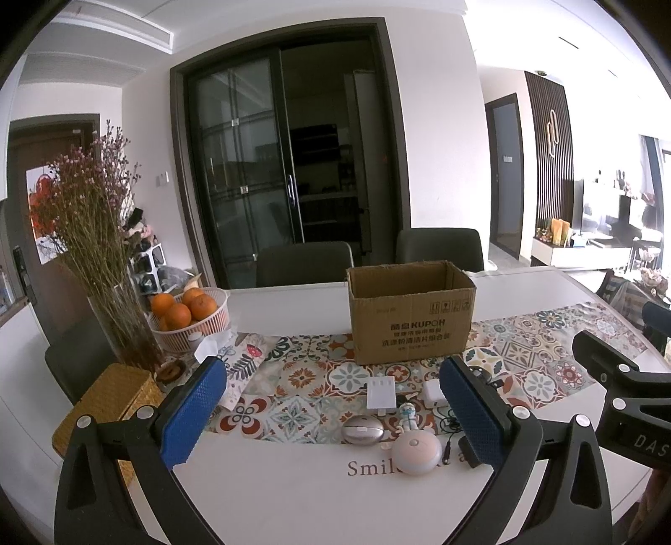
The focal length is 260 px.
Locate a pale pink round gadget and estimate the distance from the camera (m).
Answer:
[416, 453], 0.274 m

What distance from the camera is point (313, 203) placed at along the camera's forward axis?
2.802 meters

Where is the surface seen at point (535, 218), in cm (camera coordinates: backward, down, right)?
(-216.6, -74.8, 227.5)

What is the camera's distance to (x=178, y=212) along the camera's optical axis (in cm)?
162.1

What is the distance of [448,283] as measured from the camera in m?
0.536

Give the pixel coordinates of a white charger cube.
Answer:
(434, 393)

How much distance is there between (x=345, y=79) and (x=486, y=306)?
1.722m

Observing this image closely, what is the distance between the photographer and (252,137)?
4.916 feet

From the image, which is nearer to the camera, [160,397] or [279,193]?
[160,397]

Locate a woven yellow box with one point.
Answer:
[111,402]

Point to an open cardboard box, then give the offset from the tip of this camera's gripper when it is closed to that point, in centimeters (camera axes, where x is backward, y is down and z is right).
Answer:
[410,312], offset (-29.8, 1.2, 13.5)

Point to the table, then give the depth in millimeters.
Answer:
(294, 494), 262 millimeters

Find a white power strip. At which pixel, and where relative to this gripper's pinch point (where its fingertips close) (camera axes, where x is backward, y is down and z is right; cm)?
(380, 392), offset (-27.7, 14.7, 8.2)

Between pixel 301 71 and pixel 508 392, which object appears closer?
pixel 508 392

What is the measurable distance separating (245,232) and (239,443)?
1.672m

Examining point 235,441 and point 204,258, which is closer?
point 235,441

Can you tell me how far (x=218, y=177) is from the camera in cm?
162.8

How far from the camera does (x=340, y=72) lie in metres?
1.413

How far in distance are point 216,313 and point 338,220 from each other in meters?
2.430

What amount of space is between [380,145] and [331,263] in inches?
45.13

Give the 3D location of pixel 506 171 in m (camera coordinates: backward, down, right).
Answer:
(-2.736, -1.588, 2.419)

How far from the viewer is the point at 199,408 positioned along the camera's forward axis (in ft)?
0.268

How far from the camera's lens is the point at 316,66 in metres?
1.395
